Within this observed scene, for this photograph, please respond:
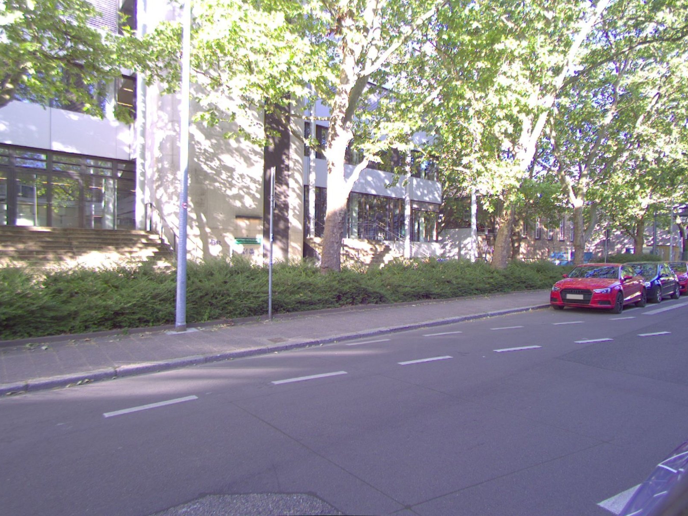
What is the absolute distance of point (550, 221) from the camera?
157ft

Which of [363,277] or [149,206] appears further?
[149,206]

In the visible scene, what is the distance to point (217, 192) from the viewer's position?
17.0 m

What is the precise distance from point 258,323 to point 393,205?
29.9 meters

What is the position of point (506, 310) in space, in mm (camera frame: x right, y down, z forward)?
(4598, 1437, 12292)

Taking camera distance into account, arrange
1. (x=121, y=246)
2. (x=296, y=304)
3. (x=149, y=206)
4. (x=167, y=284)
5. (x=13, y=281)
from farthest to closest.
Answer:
(x=149, y=206) → (x=121, y=246) → (x=296, y=304) → (x=167, y=284) → (x=13, y=281)

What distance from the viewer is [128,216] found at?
2117 centimetres

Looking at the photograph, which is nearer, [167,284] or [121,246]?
[167,284]

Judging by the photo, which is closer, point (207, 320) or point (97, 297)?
point (97, 297)

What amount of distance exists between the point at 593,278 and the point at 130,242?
14.9 metres

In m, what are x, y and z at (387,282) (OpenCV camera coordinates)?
(1.31, 0.71, 12.94)

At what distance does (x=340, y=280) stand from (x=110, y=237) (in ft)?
28.7

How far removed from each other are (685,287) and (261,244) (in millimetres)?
18278

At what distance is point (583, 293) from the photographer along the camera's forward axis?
40.6 ft

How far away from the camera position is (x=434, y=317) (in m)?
10.3

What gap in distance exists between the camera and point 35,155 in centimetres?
2075

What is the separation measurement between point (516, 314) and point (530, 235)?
43.0m

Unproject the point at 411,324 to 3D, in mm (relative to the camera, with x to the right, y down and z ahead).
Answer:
(1483, 1415, 9530)

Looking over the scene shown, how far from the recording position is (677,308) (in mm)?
13228

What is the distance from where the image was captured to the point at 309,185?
70.0 ft

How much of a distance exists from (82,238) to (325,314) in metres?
9.32

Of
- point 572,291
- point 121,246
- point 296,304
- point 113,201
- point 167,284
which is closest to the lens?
point 167,284

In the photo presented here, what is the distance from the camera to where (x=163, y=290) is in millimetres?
8426
